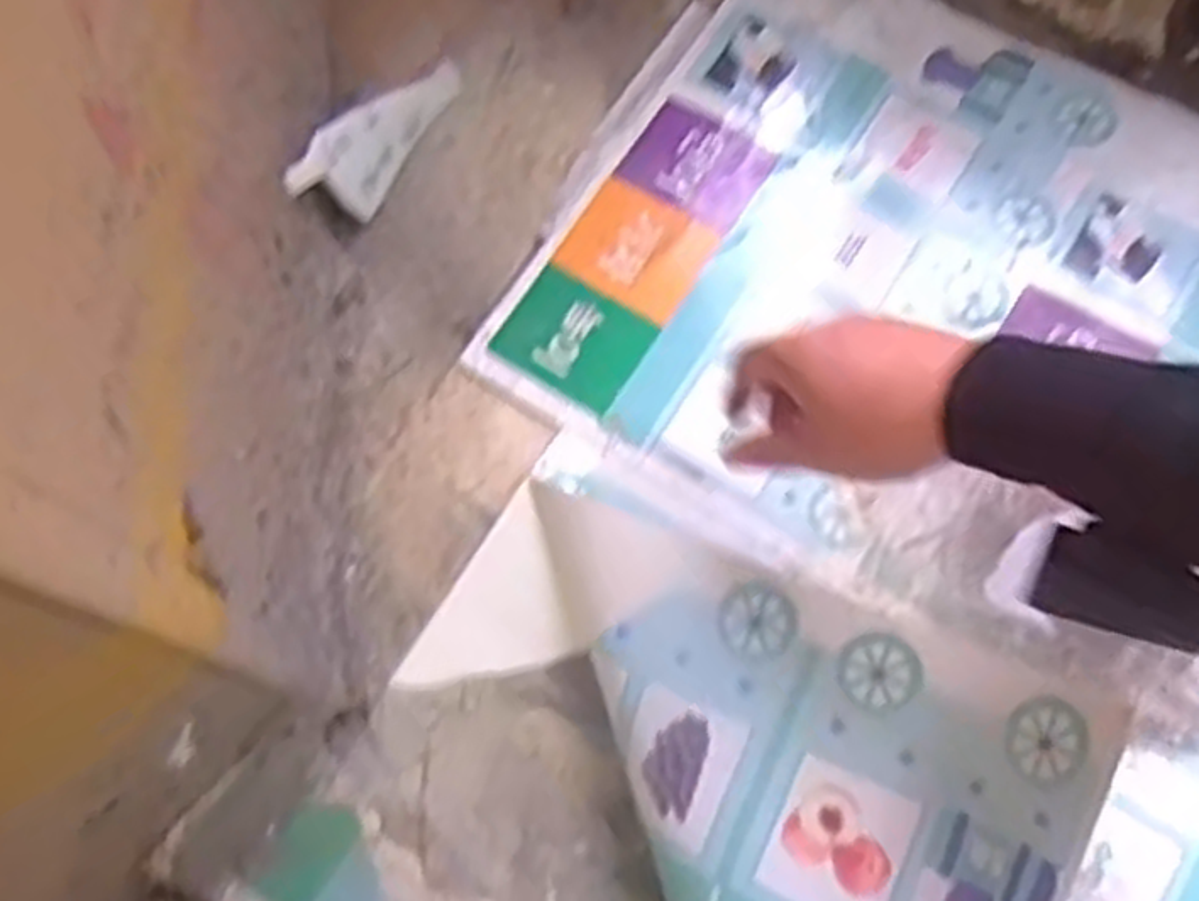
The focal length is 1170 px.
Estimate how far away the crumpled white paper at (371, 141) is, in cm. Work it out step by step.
Opposite edges: (446, 59), (343, 211)
True size ≈ 11.1 cm
Size in pixels = sqrt((446 - 343)^2 + (211 - 59)^2) = 184 px
Distance from the camera = focal length * true size / size in pixels = 1170 * 11.1 / 184 = 70.6 cm
